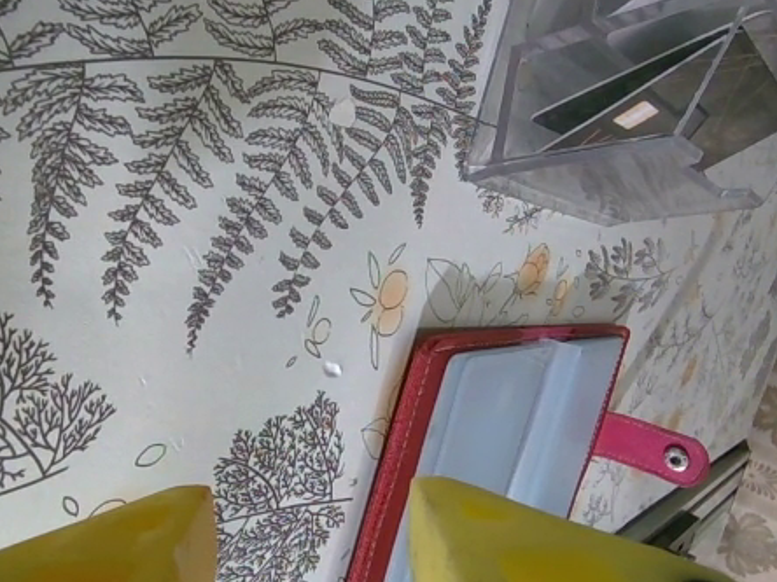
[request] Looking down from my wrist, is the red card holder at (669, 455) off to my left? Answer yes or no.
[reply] No
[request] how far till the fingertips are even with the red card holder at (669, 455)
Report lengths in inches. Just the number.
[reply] 6.2
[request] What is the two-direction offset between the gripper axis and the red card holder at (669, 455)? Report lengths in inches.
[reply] 6.1 right, then 5.0 down
